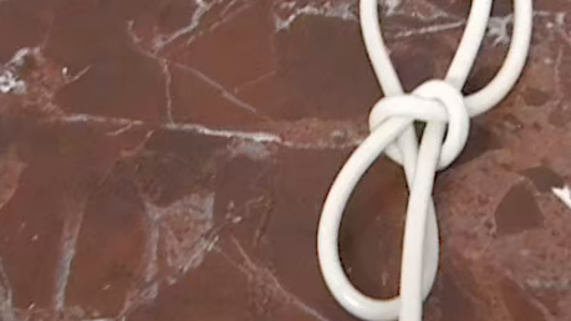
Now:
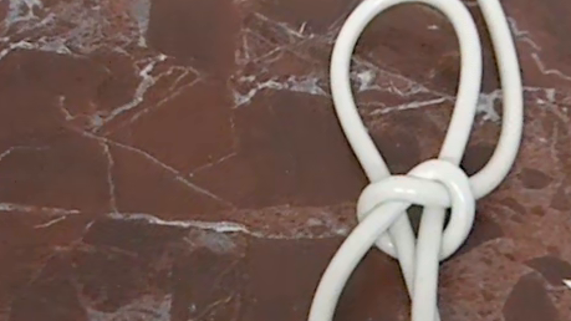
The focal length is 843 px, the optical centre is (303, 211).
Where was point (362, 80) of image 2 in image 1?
[389, 5]
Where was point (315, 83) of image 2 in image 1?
[347, 9]
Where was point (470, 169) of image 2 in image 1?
[471, 89]
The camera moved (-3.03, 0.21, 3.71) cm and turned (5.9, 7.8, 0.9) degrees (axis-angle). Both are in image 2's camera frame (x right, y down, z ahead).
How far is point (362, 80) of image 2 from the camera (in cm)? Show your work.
Same point in image 1: (389, 5)
Lens distortion: small, but non-square pixels can throw off triangulation
Depth by eye ~ 27.1 cm
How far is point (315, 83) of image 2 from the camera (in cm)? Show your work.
Same point in image 1: (347, 9)
Lens distortion: small, but non-square pixels can throw off triangulation
Depth by eye ~ 27.1 cm
